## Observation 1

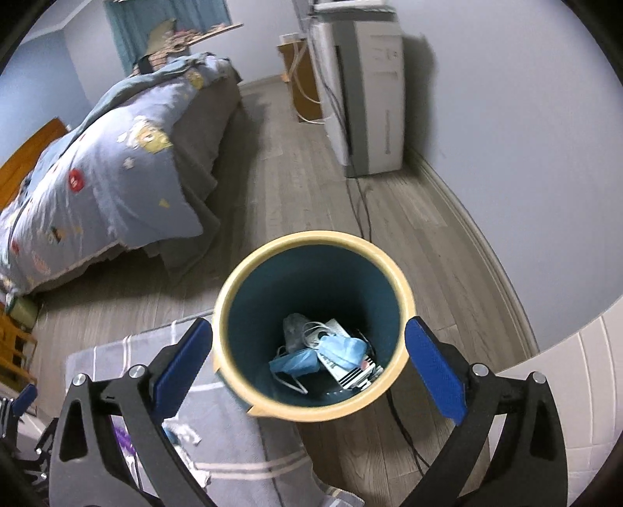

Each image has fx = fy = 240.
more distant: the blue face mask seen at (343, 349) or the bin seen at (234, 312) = The blue face mask.
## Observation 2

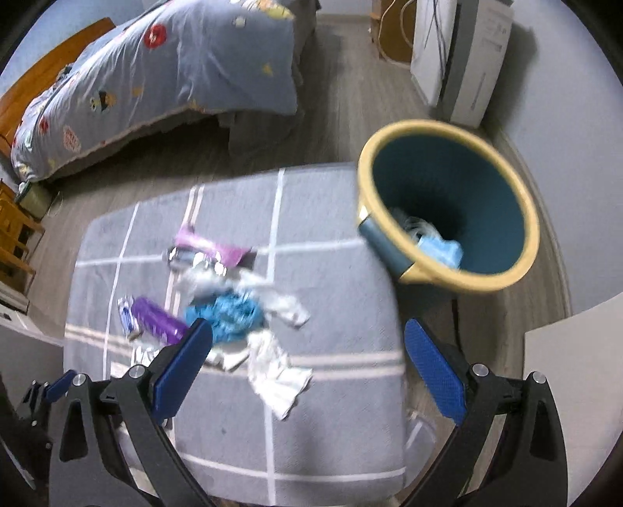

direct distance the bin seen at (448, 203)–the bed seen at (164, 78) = 719 millimetres.
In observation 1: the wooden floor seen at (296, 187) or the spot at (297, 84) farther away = The spot at (297, 84).
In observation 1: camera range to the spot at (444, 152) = 582 millimetres.
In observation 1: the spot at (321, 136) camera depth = 1090 millimetres.
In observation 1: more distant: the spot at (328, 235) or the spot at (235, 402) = The spot at (328, 235).
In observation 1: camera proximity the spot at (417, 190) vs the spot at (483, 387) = The spot at (483, 387).
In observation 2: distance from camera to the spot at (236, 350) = 218 millimetres.
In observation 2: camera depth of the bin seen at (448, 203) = 381 millimetres.
